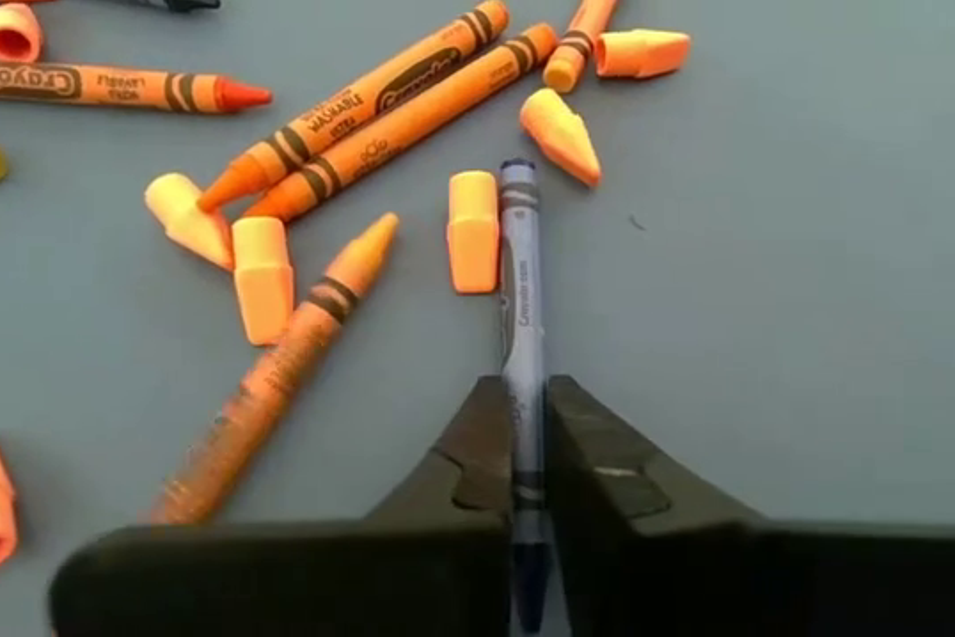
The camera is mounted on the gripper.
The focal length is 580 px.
### The orange stub at pixel <261, 274> width? [meters] Roughly is fine.
0.01 m.

### Can you tell how far the blue crayon at pixel <522, 329> is from the camera?
A. 0.11 m B. 0.21 m
A

